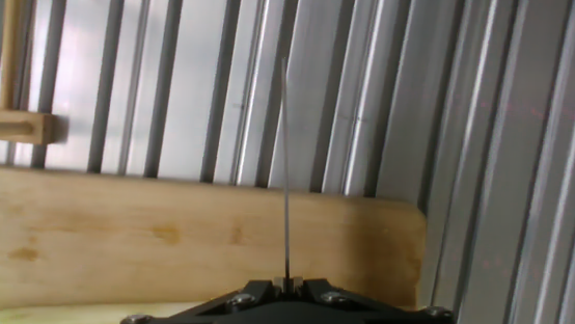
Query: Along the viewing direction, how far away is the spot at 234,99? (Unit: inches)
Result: The camera's distance to the spot at 234,99 comes out to 13.2 inches.
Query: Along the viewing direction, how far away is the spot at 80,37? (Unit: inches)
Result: The camera's distance to the spot at 80,37 comes out to 13.0 inches.
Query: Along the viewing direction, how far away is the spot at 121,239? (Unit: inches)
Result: The camera's distance to the spot at 121,239 comes out to 12.7 inches.
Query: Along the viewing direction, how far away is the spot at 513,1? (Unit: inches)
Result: The camera's distance to the spot at 513,1 comes out to 12.9 inches.
